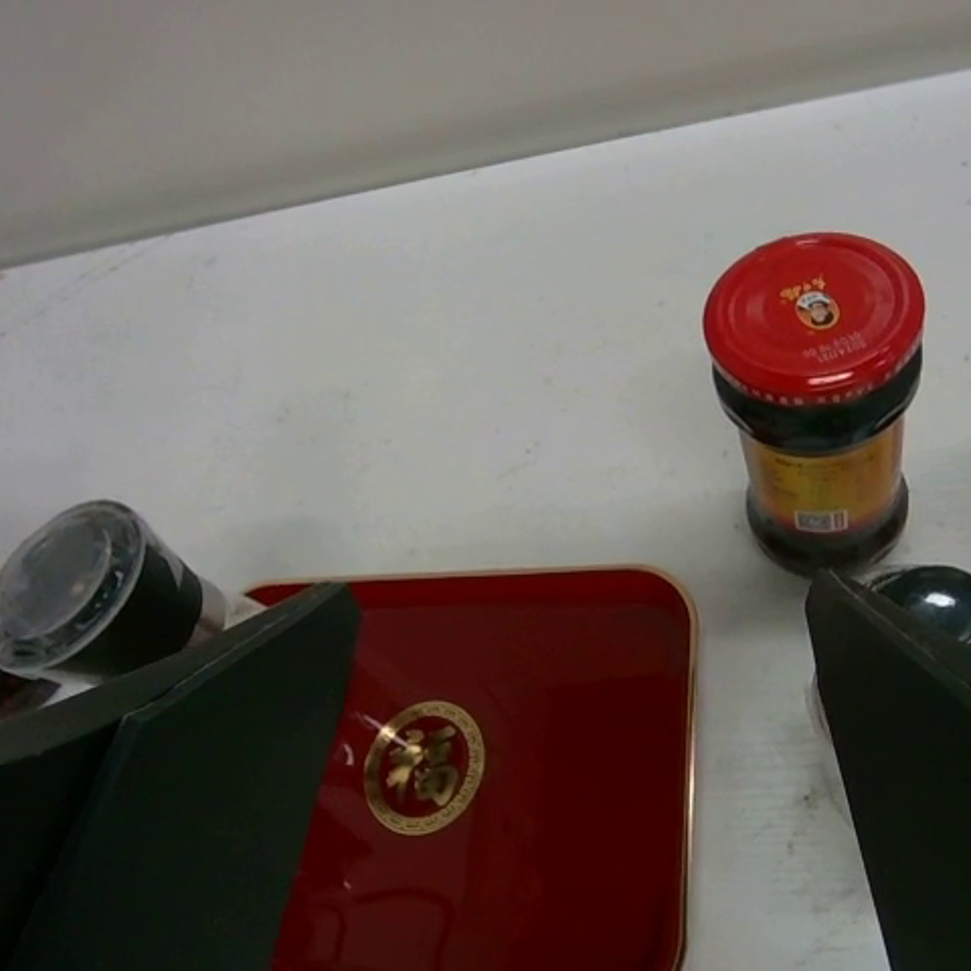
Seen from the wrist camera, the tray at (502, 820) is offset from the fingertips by 3.6 centimetres to the left.
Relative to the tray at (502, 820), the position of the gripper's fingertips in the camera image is higher.
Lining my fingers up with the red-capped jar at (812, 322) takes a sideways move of 6.7 centimetres to the right.
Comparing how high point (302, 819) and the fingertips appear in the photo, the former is lower.
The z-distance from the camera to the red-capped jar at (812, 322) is 23.9 centimetres.
